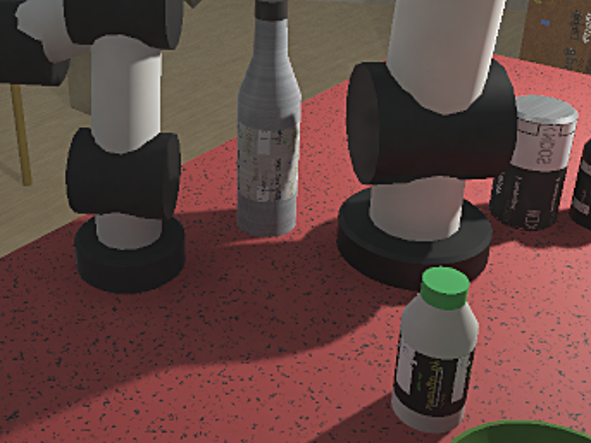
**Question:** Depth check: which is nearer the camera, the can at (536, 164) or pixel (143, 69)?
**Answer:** pixel (143, 69)

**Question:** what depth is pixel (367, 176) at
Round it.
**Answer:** 0.67 m

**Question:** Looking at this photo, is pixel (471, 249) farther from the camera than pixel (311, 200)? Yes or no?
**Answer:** no

